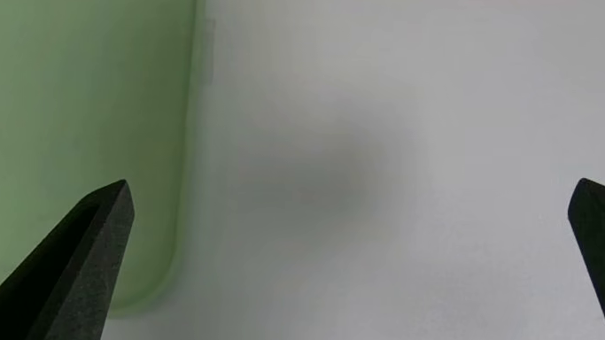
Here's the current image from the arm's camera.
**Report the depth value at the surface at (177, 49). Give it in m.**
0.277 m

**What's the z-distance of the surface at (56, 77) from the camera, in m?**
0.277 m

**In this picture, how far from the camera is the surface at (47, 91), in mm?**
276 mm

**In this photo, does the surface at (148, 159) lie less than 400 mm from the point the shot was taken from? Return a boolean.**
true

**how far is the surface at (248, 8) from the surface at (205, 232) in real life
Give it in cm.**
10.8 cm

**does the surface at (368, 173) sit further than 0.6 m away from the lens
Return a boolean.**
false

